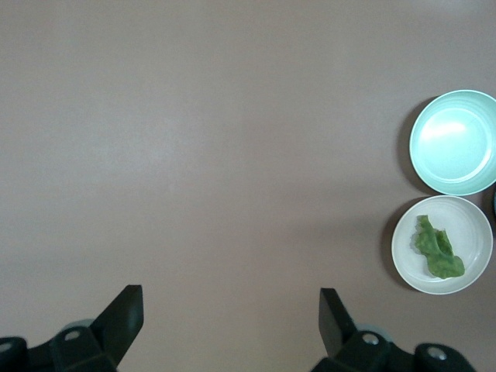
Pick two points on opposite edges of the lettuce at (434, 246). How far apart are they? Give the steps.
Physical size ~ 13.5 cm
Endpoints: (417, 217), (451, 276)
Apparent size = sqrt((451 - 417)**2 + (276 - 217)**2) = 68 px
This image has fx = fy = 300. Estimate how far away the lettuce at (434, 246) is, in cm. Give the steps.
Depth = focal length * physical size / apparent size = 300 * 13.5 / 68 = 59.6 cm
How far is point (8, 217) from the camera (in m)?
0.587
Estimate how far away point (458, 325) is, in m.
0.619
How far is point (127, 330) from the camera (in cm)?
13.4
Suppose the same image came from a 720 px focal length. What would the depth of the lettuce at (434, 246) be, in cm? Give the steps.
Depth = focal length * physical size / apparent size = 720 * 13.5 / 68 = 142.9 cm
